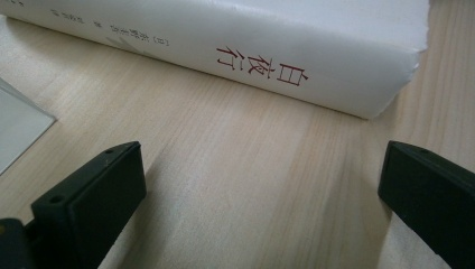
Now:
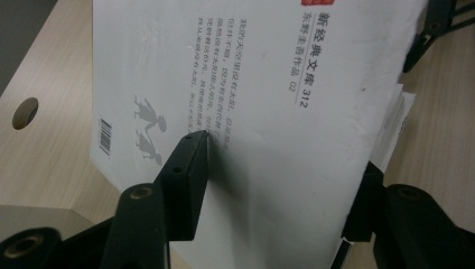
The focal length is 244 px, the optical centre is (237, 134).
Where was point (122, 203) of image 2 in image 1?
on the gripper
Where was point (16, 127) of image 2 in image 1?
out of view
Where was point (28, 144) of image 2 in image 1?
out of view
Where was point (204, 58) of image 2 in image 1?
out of view
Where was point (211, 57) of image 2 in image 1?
out of view
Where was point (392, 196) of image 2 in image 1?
on the gripper
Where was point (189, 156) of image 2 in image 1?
on the gripper
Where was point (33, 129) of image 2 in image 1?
out of view
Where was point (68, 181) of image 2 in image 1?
out of view
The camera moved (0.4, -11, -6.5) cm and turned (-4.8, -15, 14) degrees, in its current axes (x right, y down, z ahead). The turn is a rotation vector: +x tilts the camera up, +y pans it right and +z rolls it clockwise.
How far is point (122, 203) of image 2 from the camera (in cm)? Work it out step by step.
In image 1: it moves with the camera, so can't triangulate
Depth ≈ 6.5 cm
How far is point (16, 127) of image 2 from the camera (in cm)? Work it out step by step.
In image 1: out of view, so can't triangulate
Depth ≈ 33.8 cm
